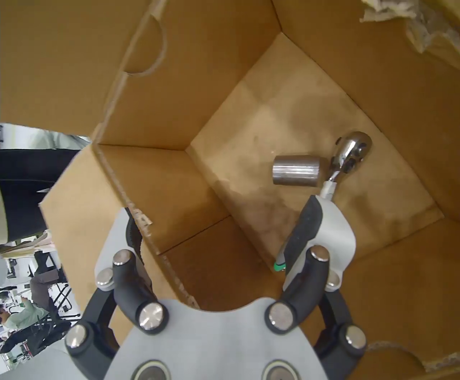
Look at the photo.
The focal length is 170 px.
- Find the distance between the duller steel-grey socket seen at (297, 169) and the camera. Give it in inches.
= 8.2
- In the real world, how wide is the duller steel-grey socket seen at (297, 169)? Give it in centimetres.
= 3.9
